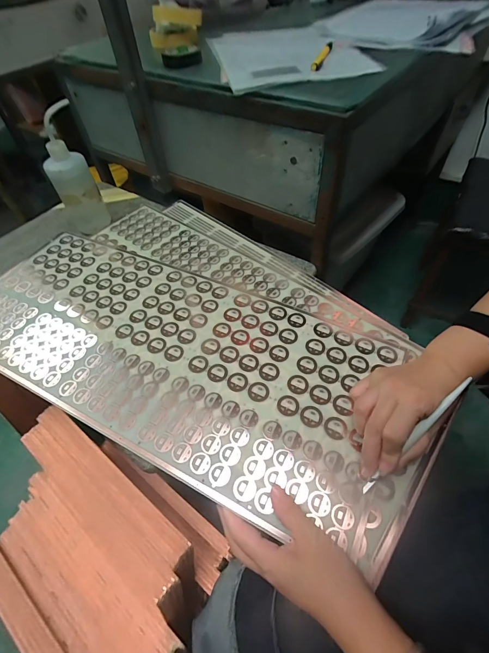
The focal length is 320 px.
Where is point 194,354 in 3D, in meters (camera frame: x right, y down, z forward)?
(-0.064, 0.036, 0.407)

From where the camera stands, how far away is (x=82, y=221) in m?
0.62

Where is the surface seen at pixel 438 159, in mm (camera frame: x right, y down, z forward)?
(638, -548, 1054)

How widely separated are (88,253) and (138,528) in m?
0.43

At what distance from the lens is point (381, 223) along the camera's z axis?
3.058 feet

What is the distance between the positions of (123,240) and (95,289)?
0.12 m

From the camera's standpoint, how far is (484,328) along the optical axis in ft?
1.08

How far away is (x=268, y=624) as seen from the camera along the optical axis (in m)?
0.30

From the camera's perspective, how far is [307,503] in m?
0.31

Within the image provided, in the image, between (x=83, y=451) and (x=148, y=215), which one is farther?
(x=148, y=215)

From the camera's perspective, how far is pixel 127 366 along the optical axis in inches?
15.83

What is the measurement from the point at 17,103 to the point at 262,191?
2249mm

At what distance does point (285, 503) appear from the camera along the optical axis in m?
0.30

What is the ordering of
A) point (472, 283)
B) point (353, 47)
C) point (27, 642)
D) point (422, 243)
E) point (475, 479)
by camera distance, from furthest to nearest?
point (422, 243)
point (472, 283)
point (475, 479)
point (353, 47)
point (27, 642)

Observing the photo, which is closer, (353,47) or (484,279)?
(353,47)

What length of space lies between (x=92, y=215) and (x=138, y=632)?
0.66 metres

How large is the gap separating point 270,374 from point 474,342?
8.56 inches

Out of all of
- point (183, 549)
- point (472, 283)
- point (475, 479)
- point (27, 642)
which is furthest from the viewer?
point (472, 283)

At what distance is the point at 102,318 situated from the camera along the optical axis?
456mm

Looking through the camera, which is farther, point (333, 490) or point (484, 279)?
point (484, 279)

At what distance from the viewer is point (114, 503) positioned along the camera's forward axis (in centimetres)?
36.5

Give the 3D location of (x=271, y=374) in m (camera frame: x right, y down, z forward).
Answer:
(0.033, 0.059, 0.389)

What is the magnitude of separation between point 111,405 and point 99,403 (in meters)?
0.01
